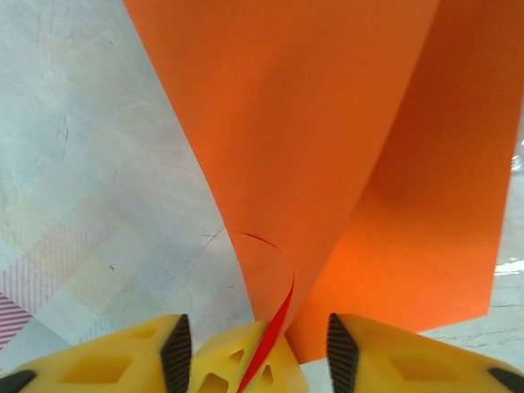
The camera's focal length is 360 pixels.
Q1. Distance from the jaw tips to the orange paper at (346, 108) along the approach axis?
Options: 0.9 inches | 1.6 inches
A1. 0.9 inches

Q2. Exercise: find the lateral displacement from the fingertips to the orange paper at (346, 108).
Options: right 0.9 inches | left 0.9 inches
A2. right 0.9 inches

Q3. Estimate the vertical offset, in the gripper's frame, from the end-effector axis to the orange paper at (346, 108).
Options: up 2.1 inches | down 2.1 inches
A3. up 2.1 inches

